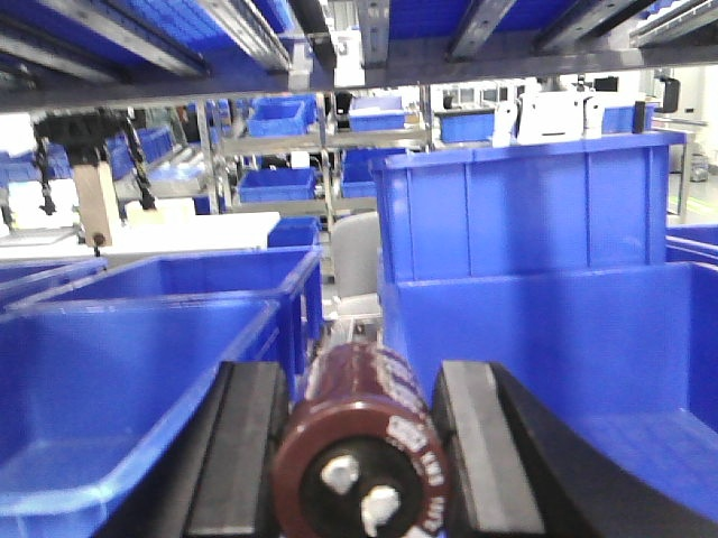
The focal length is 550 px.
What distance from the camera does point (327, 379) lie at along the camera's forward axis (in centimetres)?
11.2

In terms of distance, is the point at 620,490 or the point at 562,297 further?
the point at 562,297

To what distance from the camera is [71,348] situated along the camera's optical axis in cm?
63.8

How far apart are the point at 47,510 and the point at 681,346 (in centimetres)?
58.4

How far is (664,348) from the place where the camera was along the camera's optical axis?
587 millimetres

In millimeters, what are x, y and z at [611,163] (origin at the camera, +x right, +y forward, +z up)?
(270, 590, 94)

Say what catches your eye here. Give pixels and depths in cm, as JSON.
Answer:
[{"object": "tall blue bin wall", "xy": [527, 214], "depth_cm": 60.7}, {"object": "dark brown cylindrical capacitor", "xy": [359, 450], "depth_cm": 9.3}]

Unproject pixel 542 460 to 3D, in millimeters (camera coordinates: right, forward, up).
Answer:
(27, 82, -31)

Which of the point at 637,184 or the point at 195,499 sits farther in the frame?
the point at 637,184

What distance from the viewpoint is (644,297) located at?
1.916 ft

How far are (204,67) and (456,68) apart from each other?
42.1 centimetres

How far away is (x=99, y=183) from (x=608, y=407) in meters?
1.690

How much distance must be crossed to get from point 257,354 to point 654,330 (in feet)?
1.350

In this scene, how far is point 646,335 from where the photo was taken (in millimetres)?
588

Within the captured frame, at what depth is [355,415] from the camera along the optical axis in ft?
0.305

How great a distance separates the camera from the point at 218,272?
1083 millimetres

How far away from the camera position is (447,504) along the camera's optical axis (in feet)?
0.304

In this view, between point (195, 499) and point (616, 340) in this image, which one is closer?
point (195, 499)
